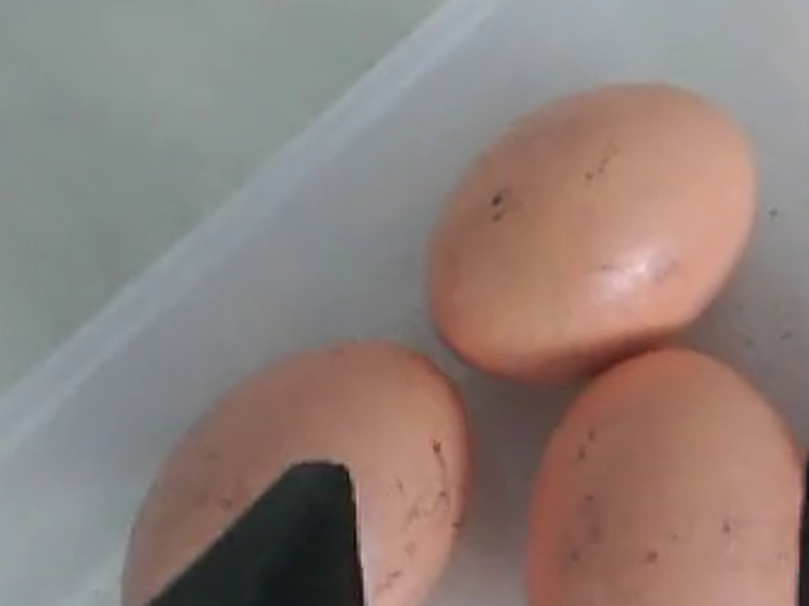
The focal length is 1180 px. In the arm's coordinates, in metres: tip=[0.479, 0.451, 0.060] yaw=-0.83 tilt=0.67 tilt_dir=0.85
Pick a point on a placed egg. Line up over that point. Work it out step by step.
Placed egg: pixel (665, 530)
Going straight down, the gripper lands at: (587, 555)
Gap right in the picture ≈ 0.010 m
Gap up in the picture ≈ 0.003 m
Picture right, in the arm's axes = (cos(yaw), sin(yaw)) = (cos(-0.83), sin(-0.83)) = (0.675, -0.738)
Picture up, in the arm's axes = (-sin(yaw), cos(yaw)) = (0.738, 0.675)
Move = gap right × picture right + gap up × picture up = 0.010 × (0.675, -0.738) + 0.003 × (0.738, 0.675) = (0.009, -0.005) m
New position = tip + move = (0.479, 0.451) + (0.009, -0.005) = (0.488, 0.446) m
Distance to move = √(0.009² + (-0.005)²) = 0.010 m
Already lined up (within 0.02 m)? 0.010 < 0.02, so yes
